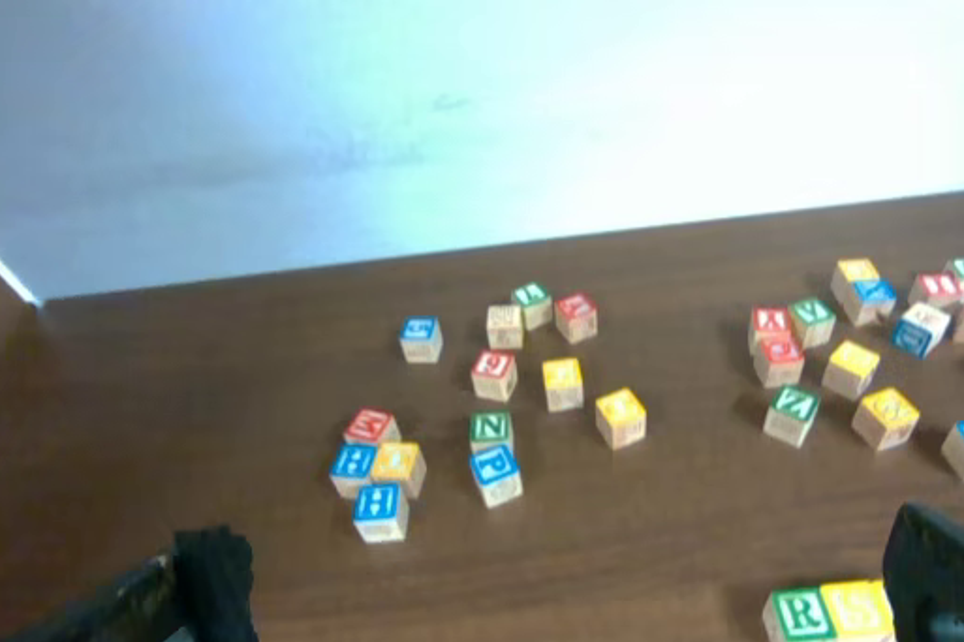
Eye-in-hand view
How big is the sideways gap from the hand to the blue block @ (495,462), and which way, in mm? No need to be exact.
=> 40 millimeters left
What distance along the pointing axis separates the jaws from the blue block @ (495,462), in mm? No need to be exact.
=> 297 millimeters
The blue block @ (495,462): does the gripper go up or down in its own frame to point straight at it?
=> down
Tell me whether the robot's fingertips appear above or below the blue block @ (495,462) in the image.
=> below
